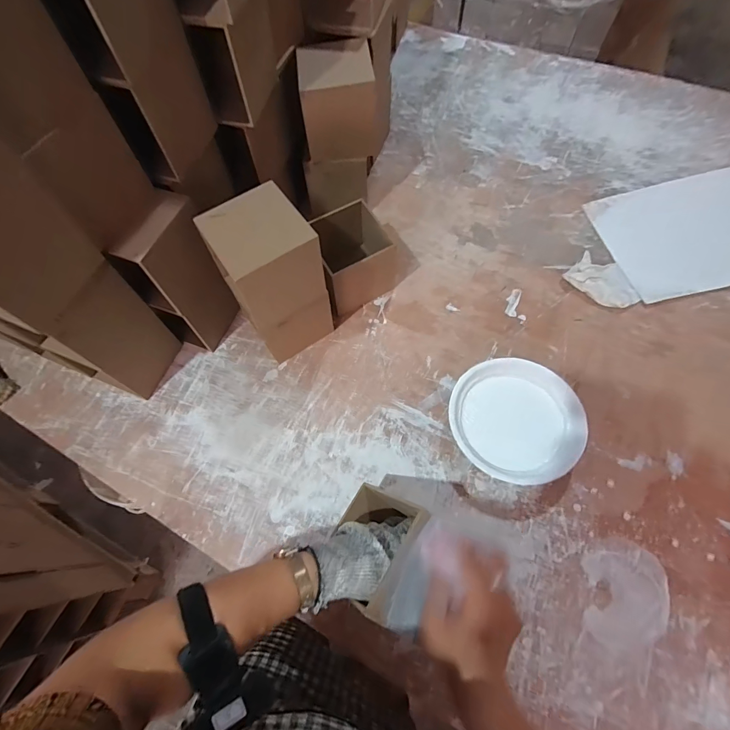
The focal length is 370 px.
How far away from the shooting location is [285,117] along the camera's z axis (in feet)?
1.976

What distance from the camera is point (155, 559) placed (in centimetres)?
116.3

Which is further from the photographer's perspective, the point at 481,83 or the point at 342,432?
the point at 481,83

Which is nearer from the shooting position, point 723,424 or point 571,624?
point 571,624

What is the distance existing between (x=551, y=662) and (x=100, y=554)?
1.228m

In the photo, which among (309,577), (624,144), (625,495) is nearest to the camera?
(309,577)

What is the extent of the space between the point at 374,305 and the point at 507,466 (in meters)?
0.331

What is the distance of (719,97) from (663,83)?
0.375ft

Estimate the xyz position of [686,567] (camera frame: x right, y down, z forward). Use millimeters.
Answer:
(401, 255, 476)

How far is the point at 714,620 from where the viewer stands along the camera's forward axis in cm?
45.2

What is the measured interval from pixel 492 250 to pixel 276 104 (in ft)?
1.395

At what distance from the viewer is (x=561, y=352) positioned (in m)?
0.611

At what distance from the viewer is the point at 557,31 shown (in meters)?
1.569

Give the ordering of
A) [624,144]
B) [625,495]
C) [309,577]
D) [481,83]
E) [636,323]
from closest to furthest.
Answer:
1. [309,577]
2. [625,495]
3. [636,323]
4. [624,144]
5. [481,83]

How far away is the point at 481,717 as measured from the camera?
290 millimetres

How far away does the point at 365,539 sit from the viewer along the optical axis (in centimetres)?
37.5

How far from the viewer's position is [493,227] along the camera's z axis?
726 millimetres

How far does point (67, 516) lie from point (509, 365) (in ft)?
4.642

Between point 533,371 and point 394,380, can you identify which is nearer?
point 533,371

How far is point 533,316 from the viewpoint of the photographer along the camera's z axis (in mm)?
637

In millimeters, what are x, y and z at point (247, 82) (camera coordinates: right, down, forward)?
(-148, -353, 482)

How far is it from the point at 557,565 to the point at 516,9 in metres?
2.004

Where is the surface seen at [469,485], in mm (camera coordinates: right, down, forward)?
(145, 171, 526)
